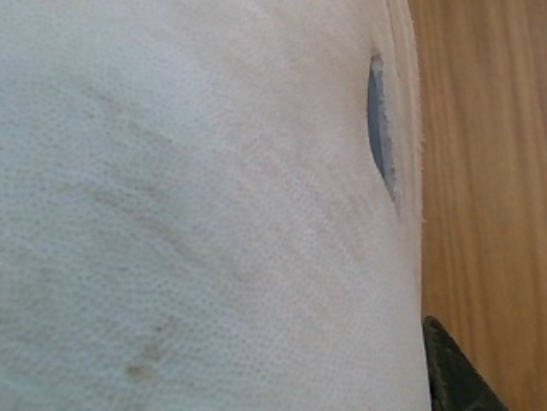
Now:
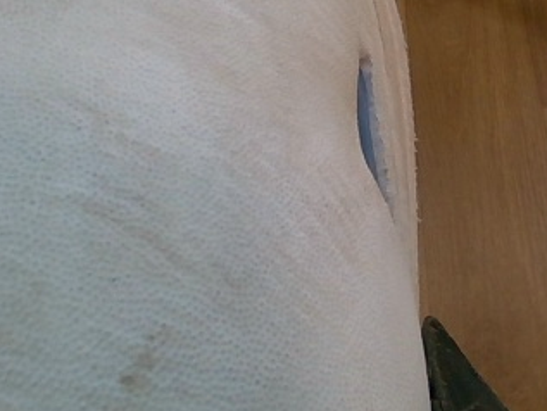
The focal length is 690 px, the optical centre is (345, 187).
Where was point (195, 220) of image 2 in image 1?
moved
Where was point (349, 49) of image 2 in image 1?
moved
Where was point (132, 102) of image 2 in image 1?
moved
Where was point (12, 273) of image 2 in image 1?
moved
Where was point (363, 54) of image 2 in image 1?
moved
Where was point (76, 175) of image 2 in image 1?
moved
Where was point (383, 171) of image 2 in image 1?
moved
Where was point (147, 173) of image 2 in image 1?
moved
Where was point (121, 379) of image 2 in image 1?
moved
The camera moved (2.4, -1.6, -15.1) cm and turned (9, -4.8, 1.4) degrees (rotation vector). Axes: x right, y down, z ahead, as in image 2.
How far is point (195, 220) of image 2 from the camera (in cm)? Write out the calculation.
In image 1: it moved, so can't triangulate
Estimated depth ≈ 6.0 cm
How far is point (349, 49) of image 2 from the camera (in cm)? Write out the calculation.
In image 1: it moved, so can't triangulate
Estimated depth ≈ 8.2 cm
